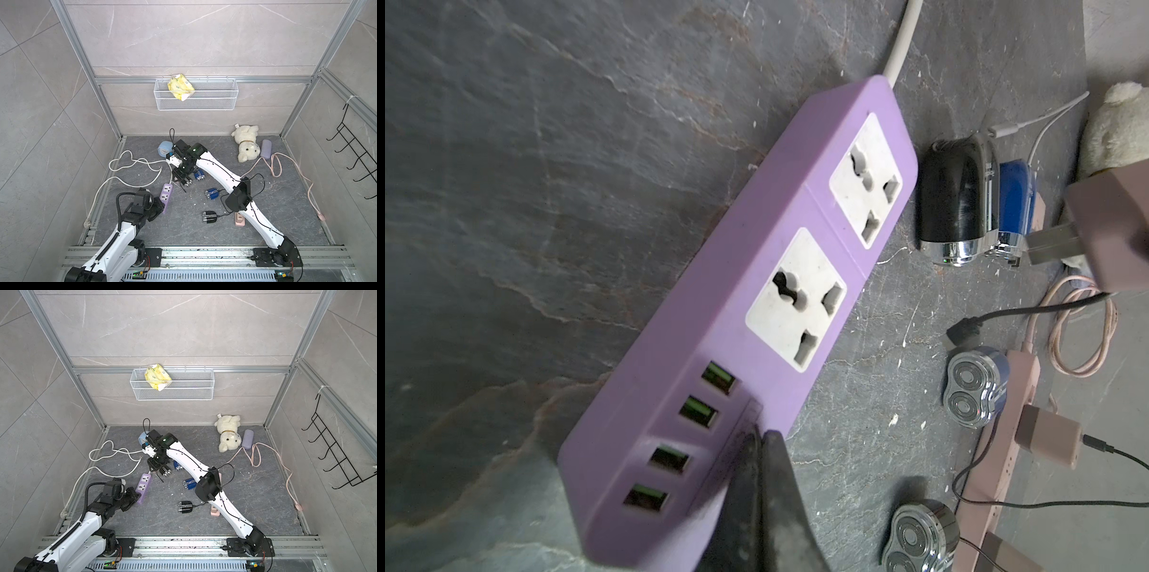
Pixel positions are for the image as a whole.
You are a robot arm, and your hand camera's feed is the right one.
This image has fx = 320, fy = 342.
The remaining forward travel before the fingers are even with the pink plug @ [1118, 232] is 0.03 meters.
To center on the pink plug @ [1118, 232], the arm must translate right.
